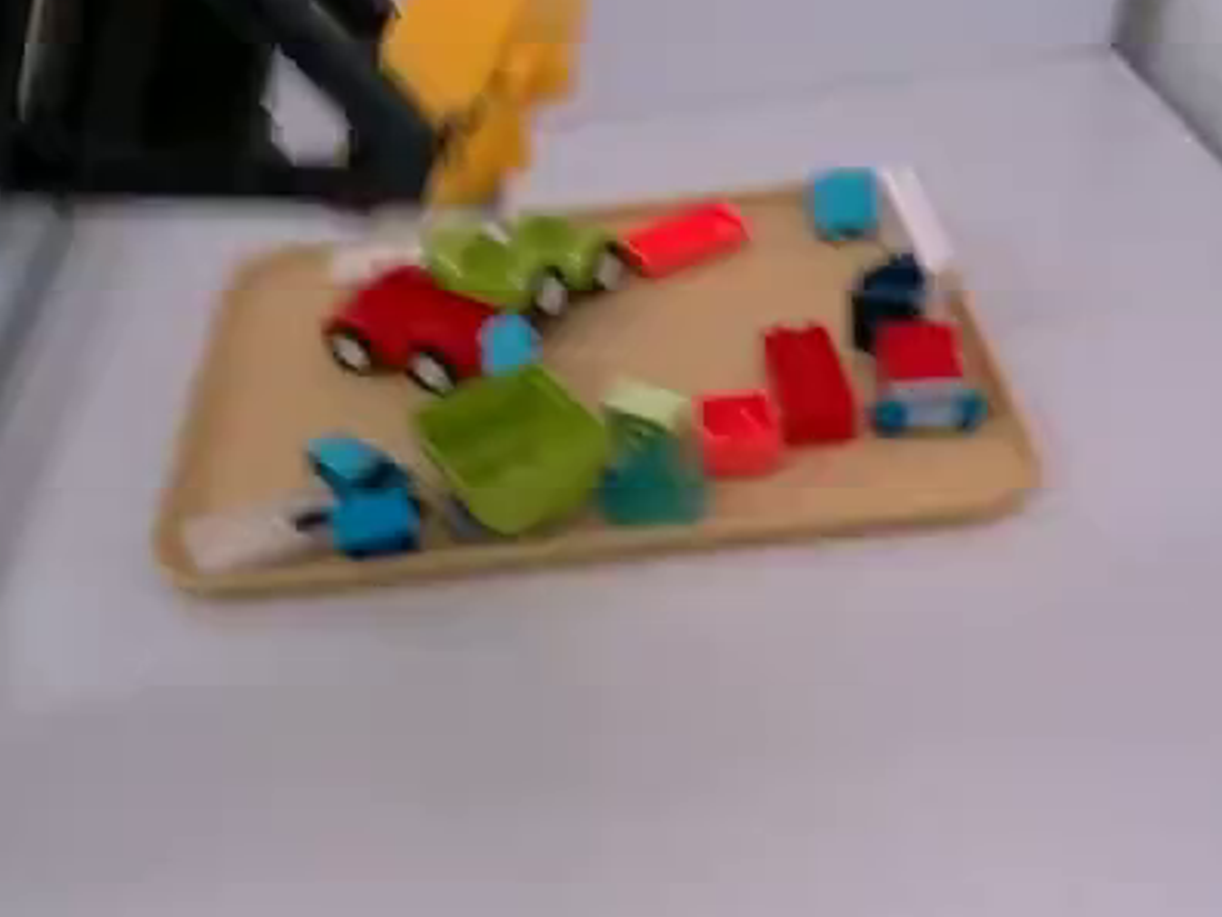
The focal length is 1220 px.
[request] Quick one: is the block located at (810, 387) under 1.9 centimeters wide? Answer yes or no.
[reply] No.
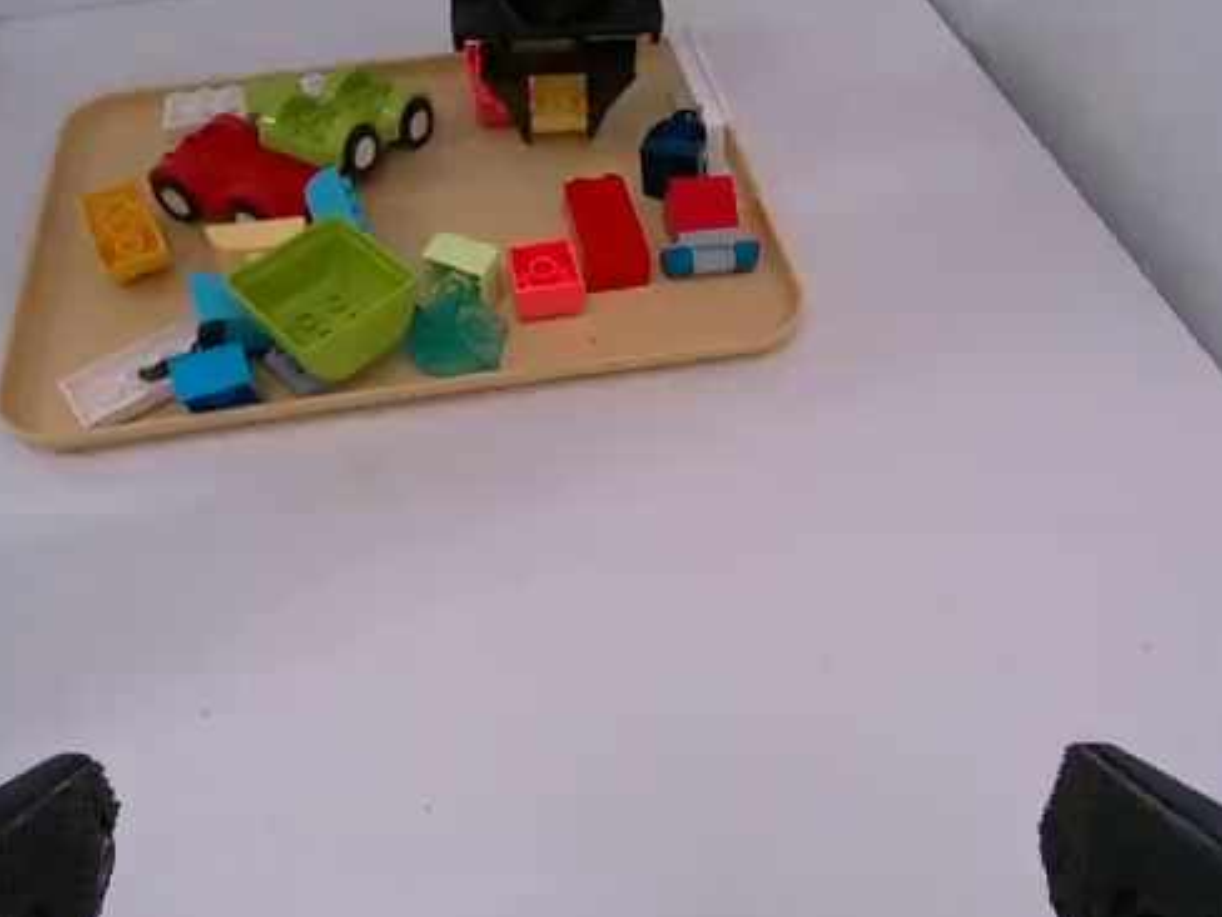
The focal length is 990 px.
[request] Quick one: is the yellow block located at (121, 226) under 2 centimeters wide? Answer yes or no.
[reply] No.
